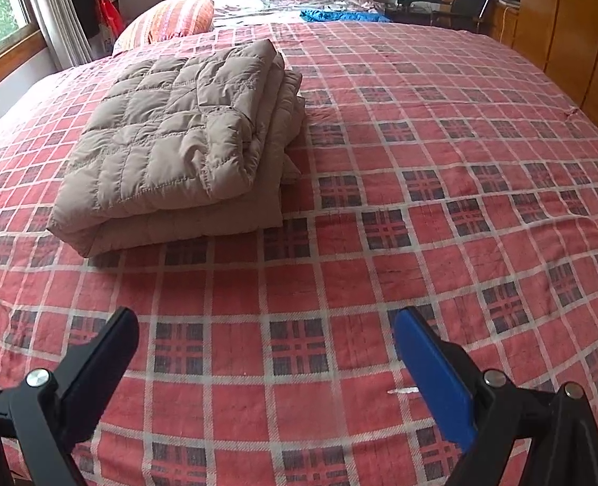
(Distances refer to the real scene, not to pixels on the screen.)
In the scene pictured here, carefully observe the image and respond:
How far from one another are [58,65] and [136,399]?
89.31 inches

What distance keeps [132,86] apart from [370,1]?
2504 millimetres

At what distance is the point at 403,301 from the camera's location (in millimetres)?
255

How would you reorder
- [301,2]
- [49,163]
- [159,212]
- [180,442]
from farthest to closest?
[301,2]
[49,163]
[159,212]
[180,442]

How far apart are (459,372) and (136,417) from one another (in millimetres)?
229

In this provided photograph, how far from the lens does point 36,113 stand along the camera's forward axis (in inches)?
21.26

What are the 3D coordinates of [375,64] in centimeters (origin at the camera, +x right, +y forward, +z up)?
(14.4, 51.1, 31.6)

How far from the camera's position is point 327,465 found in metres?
0.185

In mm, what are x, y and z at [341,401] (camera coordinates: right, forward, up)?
(32, 212, -113)

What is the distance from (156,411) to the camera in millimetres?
205

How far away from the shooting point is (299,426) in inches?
7.96

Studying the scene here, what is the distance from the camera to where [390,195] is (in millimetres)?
322

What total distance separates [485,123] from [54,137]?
2.378 feet

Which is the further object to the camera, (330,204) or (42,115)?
(42,115)

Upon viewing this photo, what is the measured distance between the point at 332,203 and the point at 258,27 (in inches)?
24.95

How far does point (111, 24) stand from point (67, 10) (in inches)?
16.31

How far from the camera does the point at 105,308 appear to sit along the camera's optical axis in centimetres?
25.5

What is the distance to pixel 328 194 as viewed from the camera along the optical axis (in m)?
0.326

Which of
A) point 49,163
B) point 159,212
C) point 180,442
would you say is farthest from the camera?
point 49,163

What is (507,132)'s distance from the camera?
1.266ft

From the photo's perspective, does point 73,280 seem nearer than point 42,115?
Yes

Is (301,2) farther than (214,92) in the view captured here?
Yes

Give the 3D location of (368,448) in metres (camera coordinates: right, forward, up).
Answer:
(0.051, 0.190, -0.143)
